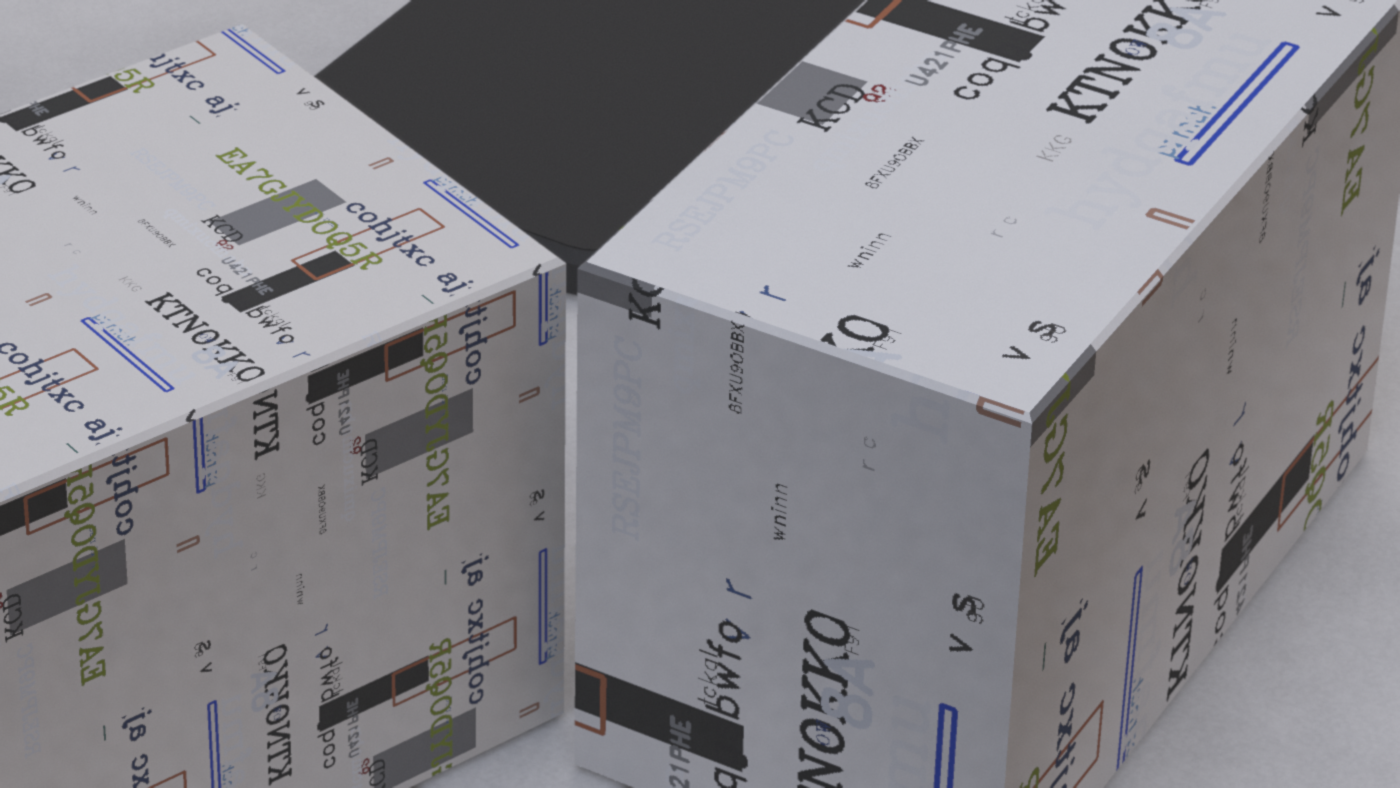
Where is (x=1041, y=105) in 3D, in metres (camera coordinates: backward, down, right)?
(-0.599, -0.036, 0.043)

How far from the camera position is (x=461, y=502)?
589 mm

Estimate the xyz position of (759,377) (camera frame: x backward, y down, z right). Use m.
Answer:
(-0.563, -0.002, 0.007)

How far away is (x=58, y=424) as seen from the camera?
0.550 m

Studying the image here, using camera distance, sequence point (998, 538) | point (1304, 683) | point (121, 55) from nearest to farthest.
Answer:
1. point (998, 538)
2. point (1304, 683)
3. point (121, 55)

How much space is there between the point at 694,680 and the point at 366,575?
0.143ft

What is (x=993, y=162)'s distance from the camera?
0.588 meters

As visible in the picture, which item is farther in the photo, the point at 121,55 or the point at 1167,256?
the point at 121,55

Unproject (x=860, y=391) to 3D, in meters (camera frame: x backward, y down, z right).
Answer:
(-0.556, 0.000, 0.019)

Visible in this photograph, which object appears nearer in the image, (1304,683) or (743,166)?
(743,166)

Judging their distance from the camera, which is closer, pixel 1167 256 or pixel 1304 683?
pixel 1167 256

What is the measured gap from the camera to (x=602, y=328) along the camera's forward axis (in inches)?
22.50

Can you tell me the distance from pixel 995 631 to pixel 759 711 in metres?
0.040

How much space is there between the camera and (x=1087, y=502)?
0.571 metres

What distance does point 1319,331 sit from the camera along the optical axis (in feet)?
2.081

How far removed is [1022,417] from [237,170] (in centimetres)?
11.1

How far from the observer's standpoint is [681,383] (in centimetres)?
57.0

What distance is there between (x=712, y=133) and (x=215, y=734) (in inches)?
6.91

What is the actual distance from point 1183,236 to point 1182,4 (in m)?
0.055

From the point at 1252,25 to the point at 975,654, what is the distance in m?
0.100

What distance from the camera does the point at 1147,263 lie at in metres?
0.571

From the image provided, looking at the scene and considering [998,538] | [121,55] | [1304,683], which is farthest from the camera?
[121,55]

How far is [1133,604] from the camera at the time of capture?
1.967 feet
